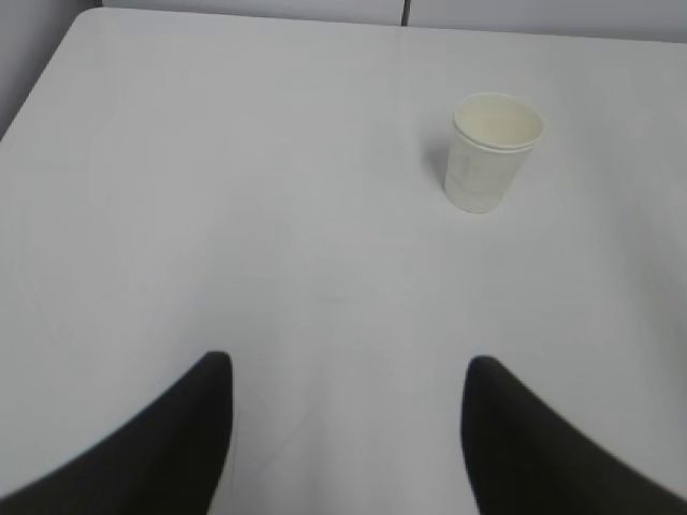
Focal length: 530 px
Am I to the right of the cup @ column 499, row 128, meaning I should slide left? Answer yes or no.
No.
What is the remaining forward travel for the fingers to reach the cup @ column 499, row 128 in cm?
35.9
